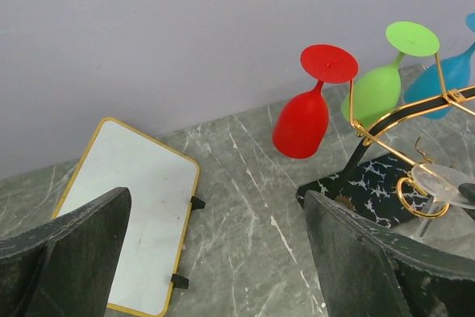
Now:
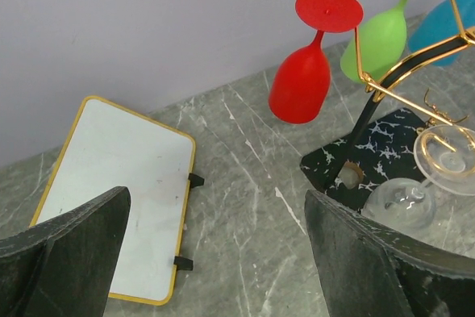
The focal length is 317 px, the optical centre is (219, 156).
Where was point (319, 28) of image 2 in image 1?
[320, 79]
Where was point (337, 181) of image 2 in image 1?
hidden
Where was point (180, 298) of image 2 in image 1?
[173, 315]
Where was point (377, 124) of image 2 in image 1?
[371, 164]
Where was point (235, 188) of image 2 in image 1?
[234, 213]
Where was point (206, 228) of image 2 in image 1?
[203, 249]
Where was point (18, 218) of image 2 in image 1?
[27, 226]
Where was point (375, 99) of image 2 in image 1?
[364, 143]
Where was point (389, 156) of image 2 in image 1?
[379, 195]
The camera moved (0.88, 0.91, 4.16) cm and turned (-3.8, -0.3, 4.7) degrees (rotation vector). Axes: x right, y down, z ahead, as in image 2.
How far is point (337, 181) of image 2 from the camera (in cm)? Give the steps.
In image 1: hidden, so can't triangulate
Estimated depth ≈ 55.8 cm
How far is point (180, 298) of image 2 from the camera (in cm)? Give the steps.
In image 1: (173, 315)
Lens distortion: small
Without the rotation = (173, 315) rotated by (3.8, 0.3, -4.7) degrees = (188, 292)
Shift in x = 188 − 180 = 8 px, too small to triangulate
Estimated depth ≈ 48.4 cm
